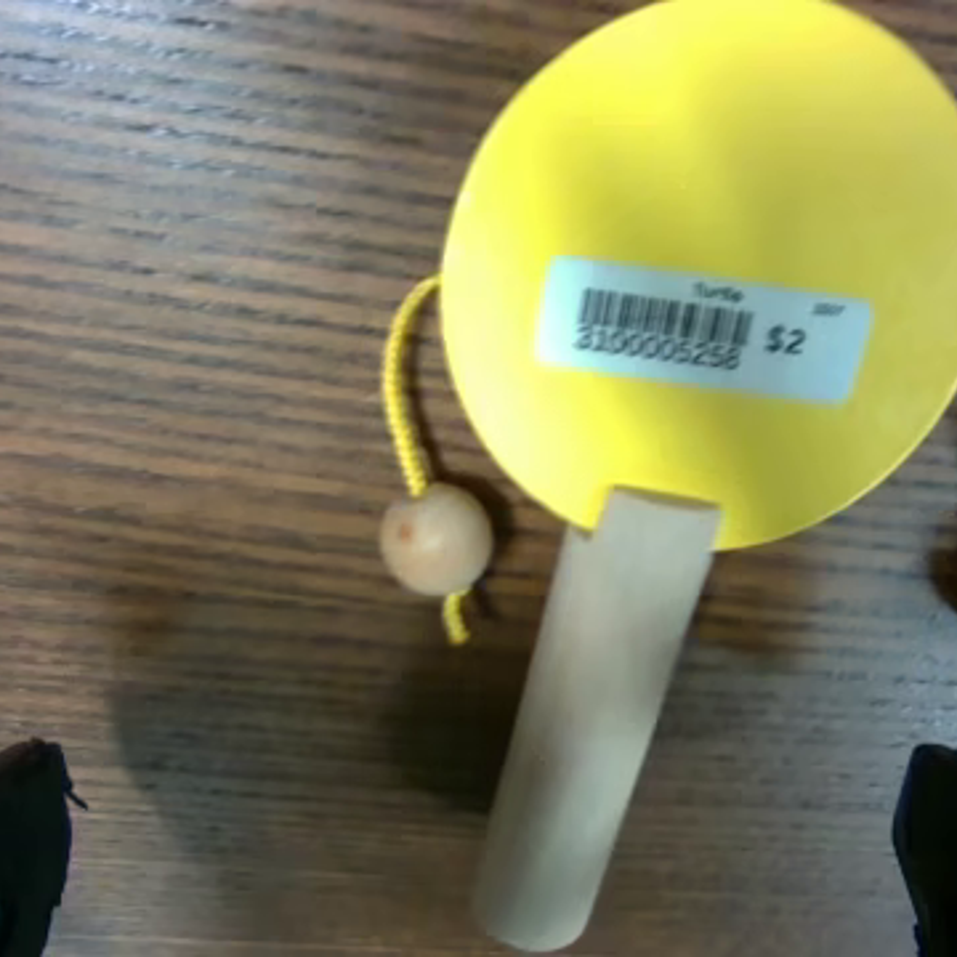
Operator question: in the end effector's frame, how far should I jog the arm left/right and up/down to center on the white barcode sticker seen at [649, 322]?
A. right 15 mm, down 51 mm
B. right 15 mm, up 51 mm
B
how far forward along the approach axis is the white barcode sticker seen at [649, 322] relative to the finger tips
5 mm
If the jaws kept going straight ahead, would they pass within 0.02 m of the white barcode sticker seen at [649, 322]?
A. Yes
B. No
B
